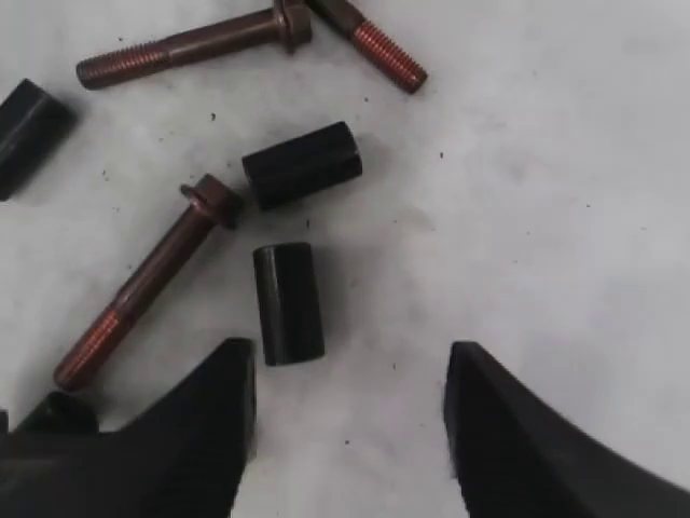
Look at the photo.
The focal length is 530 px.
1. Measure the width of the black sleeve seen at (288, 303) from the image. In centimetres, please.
1.8 cm
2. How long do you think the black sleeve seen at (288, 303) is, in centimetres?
3.4 cm
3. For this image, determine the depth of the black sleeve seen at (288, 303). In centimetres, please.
15.6 cm
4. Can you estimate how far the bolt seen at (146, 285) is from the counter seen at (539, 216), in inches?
5.0 in
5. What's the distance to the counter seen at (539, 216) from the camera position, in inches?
6.9 in
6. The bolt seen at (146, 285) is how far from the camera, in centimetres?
15.9 cm
